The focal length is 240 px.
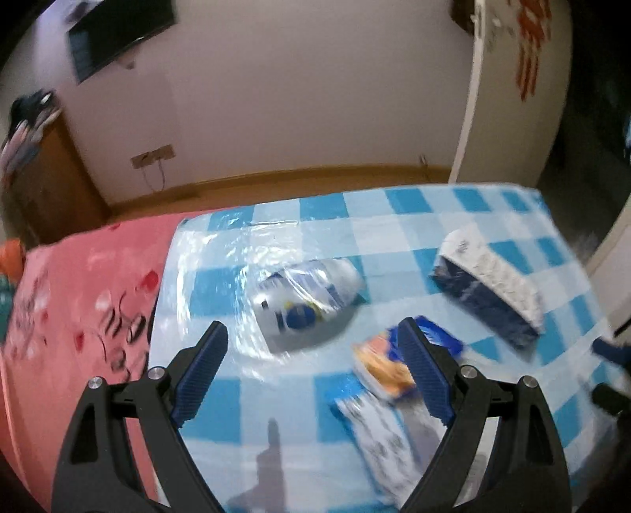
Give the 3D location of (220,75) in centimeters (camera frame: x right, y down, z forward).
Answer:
(-44.1, -87.7, 85.4)

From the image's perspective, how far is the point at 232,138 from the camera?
1146mm

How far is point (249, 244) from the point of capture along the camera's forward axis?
251mm

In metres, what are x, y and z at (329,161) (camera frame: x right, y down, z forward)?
(0.098, -0.549, 1.308)

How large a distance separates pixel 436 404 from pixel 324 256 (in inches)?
7.20

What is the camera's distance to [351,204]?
0.286 m

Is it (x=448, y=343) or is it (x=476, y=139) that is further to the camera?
(x=476, y=139)

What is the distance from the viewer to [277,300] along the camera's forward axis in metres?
0.171

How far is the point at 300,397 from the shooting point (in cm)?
15.5

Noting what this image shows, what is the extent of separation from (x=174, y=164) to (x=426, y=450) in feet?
5.219

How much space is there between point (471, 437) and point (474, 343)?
0.547ft

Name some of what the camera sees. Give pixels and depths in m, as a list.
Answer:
- crumpled white-and-blue wrapper [306, 304]: 0.174 m
- orange-and-blue packet [394, 363]: 0.147 m
- blue-checked tablecloth [394, 237]: 0.250 m

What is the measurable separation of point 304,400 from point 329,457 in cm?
4.9

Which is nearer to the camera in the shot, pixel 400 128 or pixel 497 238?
pixel 497 238

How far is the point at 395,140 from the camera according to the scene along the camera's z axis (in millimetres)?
1194

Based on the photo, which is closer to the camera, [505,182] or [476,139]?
[476,139]

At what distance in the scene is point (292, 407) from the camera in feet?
0.494

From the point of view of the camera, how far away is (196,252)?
246 mm
